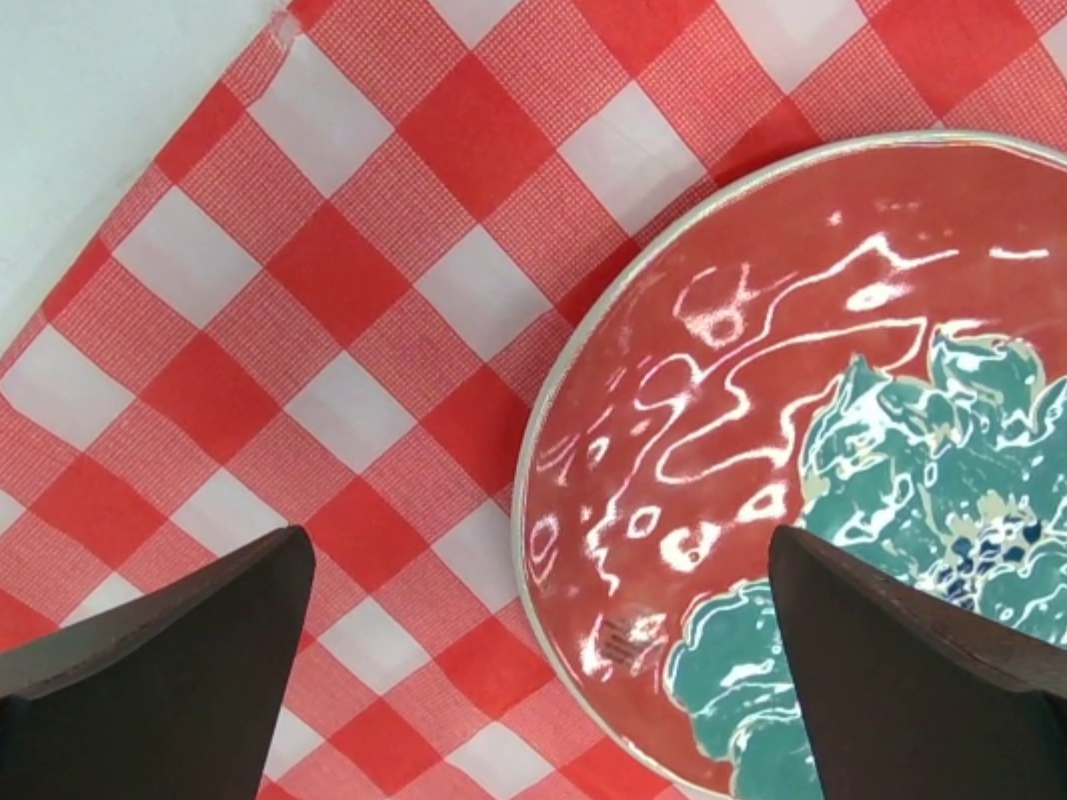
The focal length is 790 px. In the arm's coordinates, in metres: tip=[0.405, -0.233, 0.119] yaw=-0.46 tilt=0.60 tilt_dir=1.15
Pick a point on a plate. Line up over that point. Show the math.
Plate: pixel (903, 347)
Spot straight below the gripper: (547, 437)
Offset right in the picture: about 0.103 m
Offset up in the picture: about 0.023 m
Picture right, in the arm's axes = (cos(yaw), sin(yaw)) = (cos(-0.46), sin(-0.46)) = (0.896, -0.444)
Picture up, in the arm's axes = (-sin(yaw), cos(yaw)) = (0.444, 0.896)
Move = offset right * picture right + offset up * picture up = 0.103 * (0.896, -0.444) + 0.023 * (0.444, 0.896) = (0.102, -0.025) m
Target = tip + move = (0.405, -0.233) + (0.102, -0.025) = (0.507, -0.258) m
Length of the move = sqrt(0.102^2 + (-0.025)^2) = 0.105 m
Lined up already (within 0.02 m)? 0.105 >= 0.02, so no
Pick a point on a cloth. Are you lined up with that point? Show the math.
Cloth: pixel (311, 327)
Spot straight below the gripper: (547, 437)
Offset right in the picture: about -0.070 m
Offset up in the picture: about 0.029 m
Picture right, in the arm's axes = (cos(yaw), sin(yaw)) = (cos(-0.46), sin(-0.46)) = (0.896, -0.444)
Picture up, in the arm's axes = (-sin(yaw), cos(yaw)) = (0.444, 0.896)
Move = offset right * picture right + offset up * picture up = -0.070 * (0.896, -0.444) + 0.029 * (0.444, 0.896) = (-0.050, 0.057) m
Target = tip + move = (0.405, -0.233) + (-0.050, 0.057) = (0.355, -0.176) m
Length of the move = sqrt((-0.050)^2 + 0.057^2) = 0.076 m
Lined up (within 0.02 m)? 0.076 >= 0.02, so no
